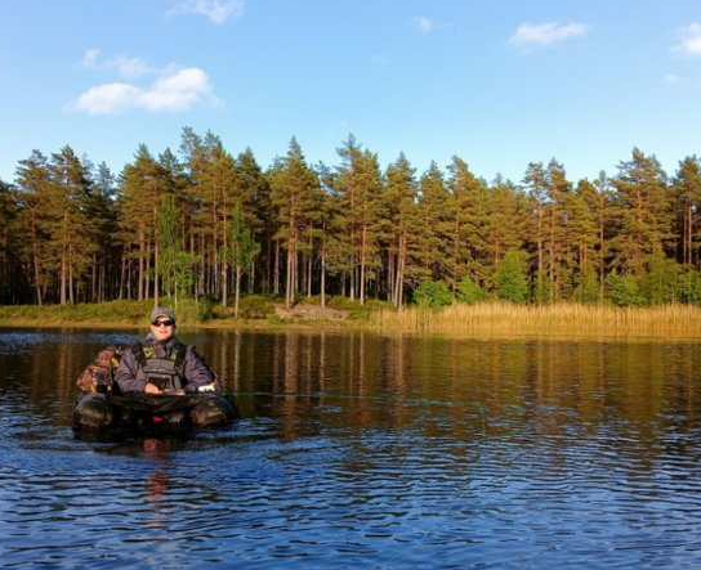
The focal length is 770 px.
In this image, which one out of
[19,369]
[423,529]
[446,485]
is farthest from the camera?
[19,369]

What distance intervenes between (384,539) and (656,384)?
19.1m

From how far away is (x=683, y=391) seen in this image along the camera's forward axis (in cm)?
2347

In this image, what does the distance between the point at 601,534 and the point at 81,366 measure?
2554cm

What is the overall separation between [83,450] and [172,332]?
3.44m

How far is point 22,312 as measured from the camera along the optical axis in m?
80.2

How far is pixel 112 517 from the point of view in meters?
9.88

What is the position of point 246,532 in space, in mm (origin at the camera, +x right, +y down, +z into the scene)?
(-1251, 2987, 9287)

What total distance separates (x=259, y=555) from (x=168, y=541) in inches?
48.4

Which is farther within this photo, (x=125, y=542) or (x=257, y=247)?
(x=257, y=247)

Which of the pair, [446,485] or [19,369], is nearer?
[446,485]

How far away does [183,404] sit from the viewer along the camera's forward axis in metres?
15.8

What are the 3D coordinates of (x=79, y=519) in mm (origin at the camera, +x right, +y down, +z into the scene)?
(-3439, 2976, 9786)

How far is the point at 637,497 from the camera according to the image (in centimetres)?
1110

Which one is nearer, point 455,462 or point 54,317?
point 455,462

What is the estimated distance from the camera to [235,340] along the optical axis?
50.6 metres

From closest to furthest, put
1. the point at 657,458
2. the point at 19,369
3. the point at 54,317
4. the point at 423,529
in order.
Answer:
the point at 423,529 → the point at 657,458 → the point at 19,369 → the point at 54,317

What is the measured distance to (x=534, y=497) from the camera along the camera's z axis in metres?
11.0

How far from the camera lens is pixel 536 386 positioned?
24526 mm

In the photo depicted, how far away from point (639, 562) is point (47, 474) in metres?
8.92

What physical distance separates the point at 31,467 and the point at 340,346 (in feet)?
107

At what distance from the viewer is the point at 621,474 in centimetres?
1257

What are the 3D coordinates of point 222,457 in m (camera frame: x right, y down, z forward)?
(-2.26, 3.04, 13.59)
